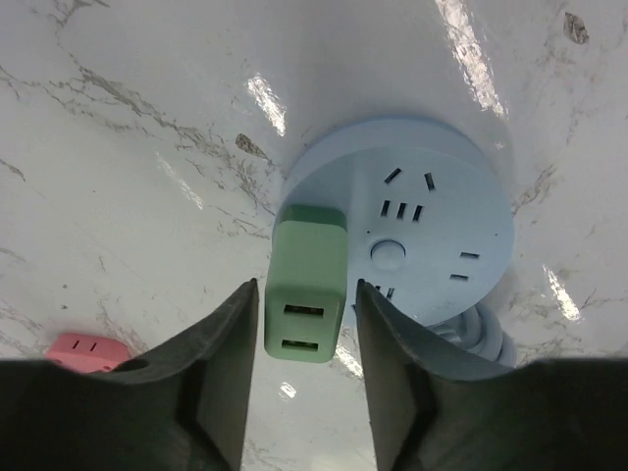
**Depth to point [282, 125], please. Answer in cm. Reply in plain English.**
The depth of point [282, 125] is 16.2 centimeters.

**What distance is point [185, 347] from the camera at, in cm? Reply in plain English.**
Point [185, 347] appears at a camera distance of 8.5 centimeters.

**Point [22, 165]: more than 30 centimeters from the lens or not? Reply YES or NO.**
NO

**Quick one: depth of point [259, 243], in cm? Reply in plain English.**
Point [259, 243] appears at a camera distance of 20.4 centimeters.

